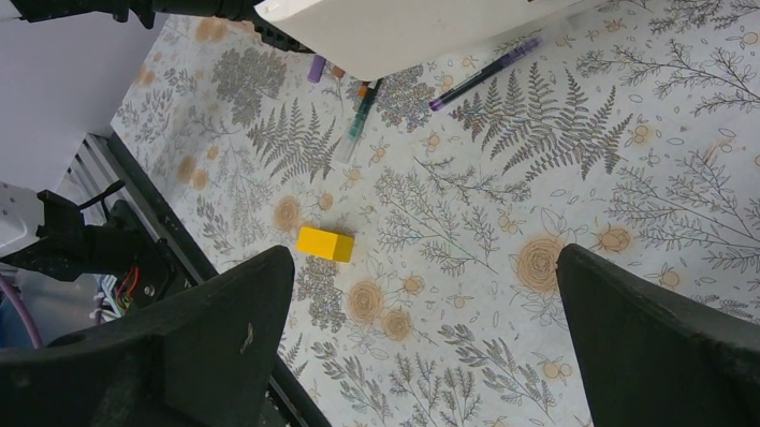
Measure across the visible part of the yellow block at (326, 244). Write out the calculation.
True size ≈ 5.5 cm
Edges: (298, 238), (351, 250)
Apparent size = √((351 - 298)² + (250 - 238)²) = 54 px
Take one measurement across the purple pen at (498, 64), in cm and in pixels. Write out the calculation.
True size ≈ 11.5 cm
Edges: (430, 108), (539, 39)
Apparent size = √((539 - 430)² + (108 - 39)²) = 129 px
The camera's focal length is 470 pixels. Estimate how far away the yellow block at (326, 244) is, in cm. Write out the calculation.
Distance = focal length × true size / apparent size = 470 × 5.5 / 54 = 47.9 cm
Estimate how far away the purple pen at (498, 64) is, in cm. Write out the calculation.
Distance = focal length × true size / apparent size = 470 × 11.5 / 129 = 41.9 cm
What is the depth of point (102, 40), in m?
0.744
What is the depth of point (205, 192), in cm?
59.5
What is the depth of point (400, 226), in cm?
43.3
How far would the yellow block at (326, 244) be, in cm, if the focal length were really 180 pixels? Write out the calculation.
Distance = focal length × true size / apparent size = 180 × 5.5 / 54 = 18.3 cm
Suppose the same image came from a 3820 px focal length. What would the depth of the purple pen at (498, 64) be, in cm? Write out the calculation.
Distance = focal length × true size / apparent size = 3820 × 11.5 / 129 = 340.5 cm
